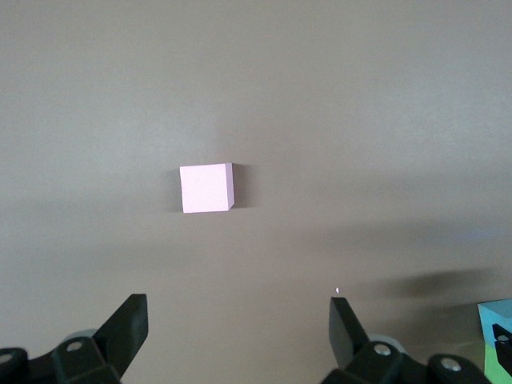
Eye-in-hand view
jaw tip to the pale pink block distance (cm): 25.1
